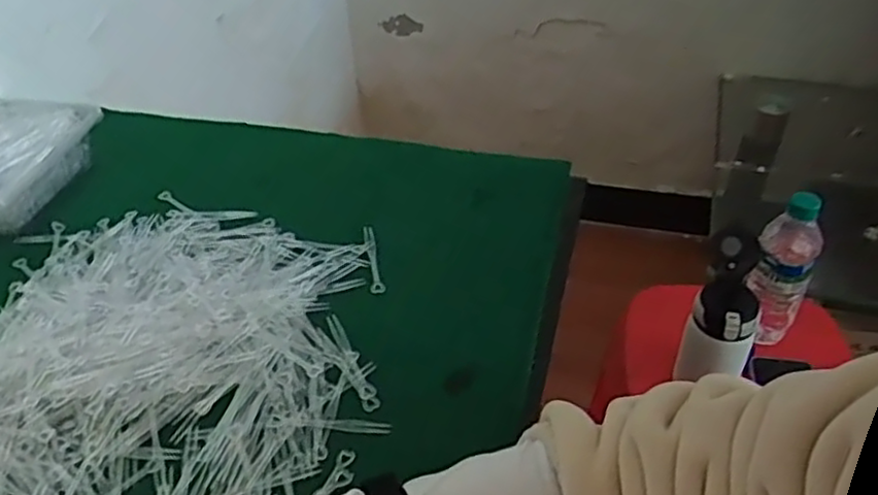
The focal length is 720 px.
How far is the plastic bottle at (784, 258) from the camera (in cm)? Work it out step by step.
Opposite edges: (812, 192), (755, 344)
Actual size ≈ 19.9 cm
Size in pixels = √((812 - 755)² + (344 - 192)²) = 162 px
Distance = focal length · actual size / size in pixels = 720 · 19.9 / 162 = 88.4 cm
